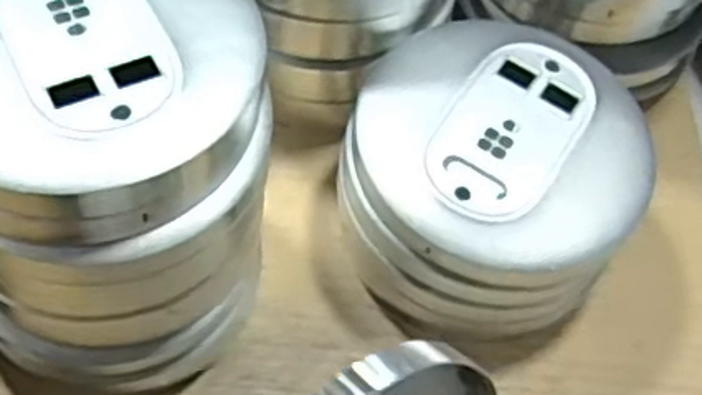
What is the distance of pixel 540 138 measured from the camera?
1.380ft

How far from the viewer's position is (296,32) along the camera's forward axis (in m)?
0.468

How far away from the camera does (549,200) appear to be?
40.4 cm

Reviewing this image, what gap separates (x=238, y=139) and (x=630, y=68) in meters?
0.266

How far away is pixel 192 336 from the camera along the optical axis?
0.401 metres

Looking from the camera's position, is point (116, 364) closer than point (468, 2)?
Yes

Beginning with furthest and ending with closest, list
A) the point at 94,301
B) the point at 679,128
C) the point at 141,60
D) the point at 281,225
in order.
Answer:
the point at 679,128, the point at 281,225, the point at 94,301, the point at 141,60

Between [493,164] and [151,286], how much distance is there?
157 mm

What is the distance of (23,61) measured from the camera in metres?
0.321

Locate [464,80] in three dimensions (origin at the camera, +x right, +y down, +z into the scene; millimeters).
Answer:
(52, -54, 432)

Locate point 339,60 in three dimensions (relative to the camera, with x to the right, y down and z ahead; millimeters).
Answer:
(-6, -71, 481)

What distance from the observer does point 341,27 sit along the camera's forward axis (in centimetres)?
46.4

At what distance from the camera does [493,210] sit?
39.9 cm

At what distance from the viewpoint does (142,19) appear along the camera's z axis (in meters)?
0.339

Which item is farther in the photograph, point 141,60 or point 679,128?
point 679,128

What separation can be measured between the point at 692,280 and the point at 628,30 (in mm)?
137

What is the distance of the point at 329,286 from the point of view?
18.19 inches

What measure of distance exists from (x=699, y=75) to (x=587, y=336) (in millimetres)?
192

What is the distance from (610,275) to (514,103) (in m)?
0.111

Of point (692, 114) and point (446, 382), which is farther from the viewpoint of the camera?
point (692, 114)

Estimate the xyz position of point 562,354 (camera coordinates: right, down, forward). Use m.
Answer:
(0.102, 0.076, 0.457)

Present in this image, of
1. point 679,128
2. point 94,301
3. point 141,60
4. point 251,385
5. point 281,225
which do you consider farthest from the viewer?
point 679,128

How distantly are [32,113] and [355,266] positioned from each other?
20.3 cm
